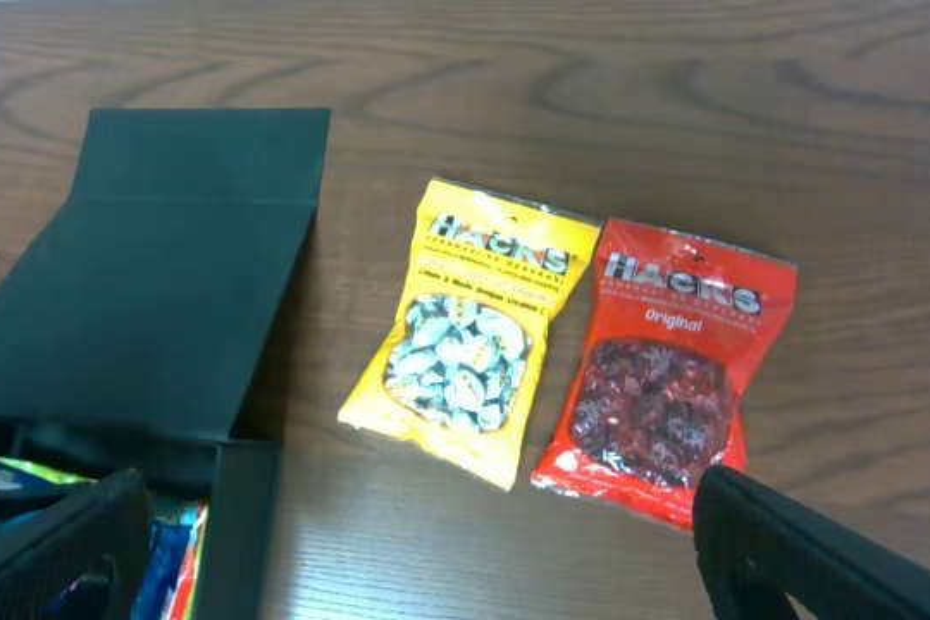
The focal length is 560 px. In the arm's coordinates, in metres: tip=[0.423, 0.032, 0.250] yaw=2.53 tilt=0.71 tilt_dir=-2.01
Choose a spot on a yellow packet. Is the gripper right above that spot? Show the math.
Yellow packet: at (500, 250)
Spot straight below the gripper: (473, 477)
Offset right in the picture ≈ 0.020 m
Offset up in the picture ≈ 0.135 m
Picture right, in the arm's axes = (cos(yaw), sin(yaw)) = (cos(2.53), sin(2.53)) = (-0.819, 0.574)
Picture up, in the arm's axes = (-sin(yaw), cos(yaw)) = (-0.574, -0.819)
Move = offset right * picture right + offset up * picture up = 0.020 * (-0.819, 0.574) + 0.135 * (-0.574, -0.819) = (-0.094, -0.099) m
Target = tip + move = (0.423, 0.032) + (-0.094, -0.099) = (0.329, -0.067) m
Length of the move = sqrt((-0.094)^2 + (-0.099)^2) = 0.137 m
Lined up (within 0.02 m)? 0.137 >= 0.02, so no
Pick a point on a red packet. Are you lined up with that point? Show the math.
Red packet: at (691, 293)
Spot straight below the gripper: (473, 477)
Offset right in the picture ≈ 0.129 m
Offset up in the picture ≈ 0.104 m
Picture right, in the arm's axes = (cos(yaw), sin(yaw)) = (cos(2.53), sin(2.53)) = (-0.819, 0.574)
Picture up, in the arm's axes = (-sin(yaw), cos(yaw)) = (-0.574, -0.819)
Move = offset right * picture right + offset up * picture up = 0.129 * (-0.819, 0.574) + 0.104 * (-0.574, -0.819) = (-0.165, -0.011) m
Target = tip + move = (0.423, 0.032) + (-0.165, -0.011) = (0.258, 0.021) m
Length of the move = sqrt((-0.165)^2 + (-0.011)^2) = 0.165 m
Lined up (within 0.02 m)? 0.165 >= 0.02, so no
